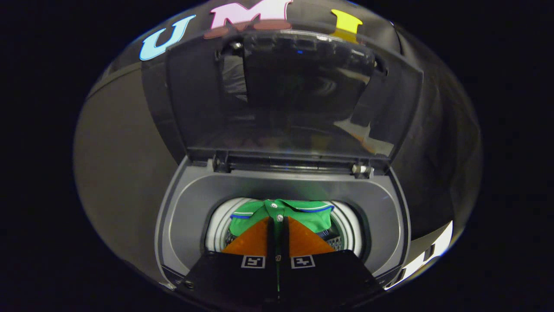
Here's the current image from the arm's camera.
The point at (x=342, y=224) — depth? [centimetres]
approx. 21.7 cm
Would you say the point at (x=263, y=188) or the point at (x=379, y=93) is farther from the camera?
the point at (x=263, y=188)
Tell me if the point at (x=247, y=122) is nearer to the camera than 10 cm. Return a boolean.
false
Which has more distance from the camera: the point at (x=323, y=124) or the point at (x=282, y=161)?
the point at (x=282, y=161)
